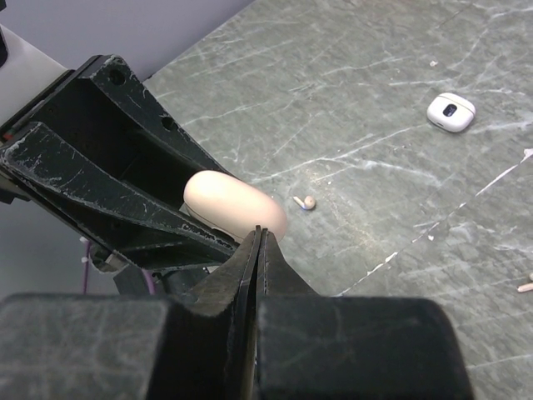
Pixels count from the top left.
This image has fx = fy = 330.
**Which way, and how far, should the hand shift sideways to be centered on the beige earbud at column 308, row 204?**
5.1 cm to the right

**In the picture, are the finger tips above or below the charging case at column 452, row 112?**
Below

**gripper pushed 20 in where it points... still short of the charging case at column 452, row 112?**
No

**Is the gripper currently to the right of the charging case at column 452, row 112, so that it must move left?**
No

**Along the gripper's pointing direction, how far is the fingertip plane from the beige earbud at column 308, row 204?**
About 19.1 cm

